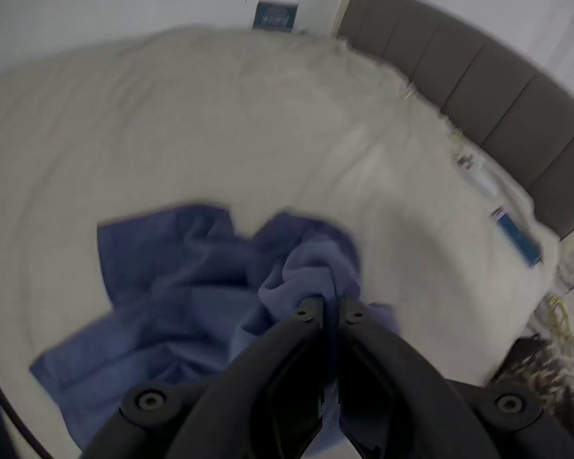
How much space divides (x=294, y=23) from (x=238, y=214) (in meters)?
1.01

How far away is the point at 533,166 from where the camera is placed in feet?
1.20

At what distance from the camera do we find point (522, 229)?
38.0 cm

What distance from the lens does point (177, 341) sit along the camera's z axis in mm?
204

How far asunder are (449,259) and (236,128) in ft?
1.34

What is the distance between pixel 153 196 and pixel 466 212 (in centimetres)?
52.6

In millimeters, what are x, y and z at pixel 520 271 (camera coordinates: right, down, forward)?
(441, 104, 347)

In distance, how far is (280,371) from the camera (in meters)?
0.07

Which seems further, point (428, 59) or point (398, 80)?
point (398, 80)

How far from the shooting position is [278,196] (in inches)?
13.44

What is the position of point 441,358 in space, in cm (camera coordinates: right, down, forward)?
(18.3, 17.3, 25.7)

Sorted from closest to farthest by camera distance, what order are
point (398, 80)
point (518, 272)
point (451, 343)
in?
point (451, 343) → point (518, 272) → point (398, 80)

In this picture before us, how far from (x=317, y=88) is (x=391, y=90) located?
0.807 ft

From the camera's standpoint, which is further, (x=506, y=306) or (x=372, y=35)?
(x=372, y=35)

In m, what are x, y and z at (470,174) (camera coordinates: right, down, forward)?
(0.398, -0.111, 0.442)

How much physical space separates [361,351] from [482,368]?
0.34m

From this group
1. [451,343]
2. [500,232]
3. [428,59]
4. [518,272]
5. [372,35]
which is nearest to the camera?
[451,343]

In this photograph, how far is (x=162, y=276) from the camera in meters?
0.24

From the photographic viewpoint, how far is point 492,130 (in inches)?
17.19

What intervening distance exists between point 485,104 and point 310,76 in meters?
0.46

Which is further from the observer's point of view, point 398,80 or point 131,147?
point 398,80

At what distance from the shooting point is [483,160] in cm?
46.0

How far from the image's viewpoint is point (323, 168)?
385mm
